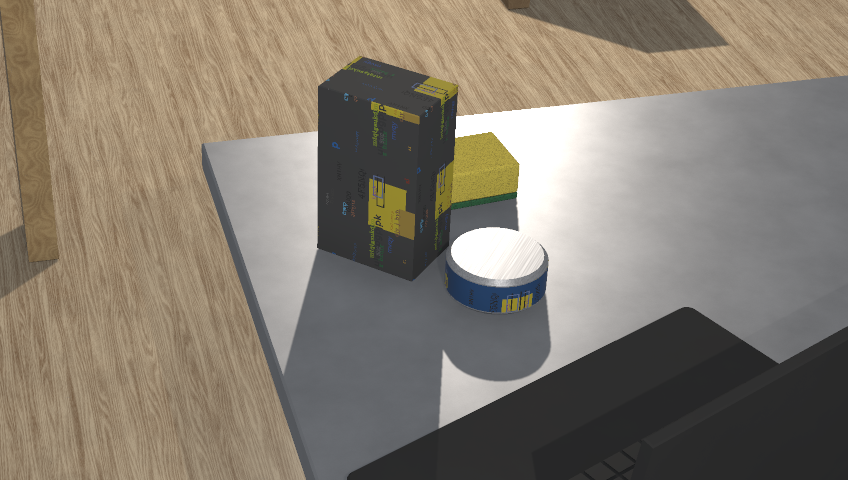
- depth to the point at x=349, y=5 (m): 3.65
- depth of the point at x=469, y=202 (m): 1.46
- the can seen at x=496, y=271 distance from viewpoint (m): 1.32
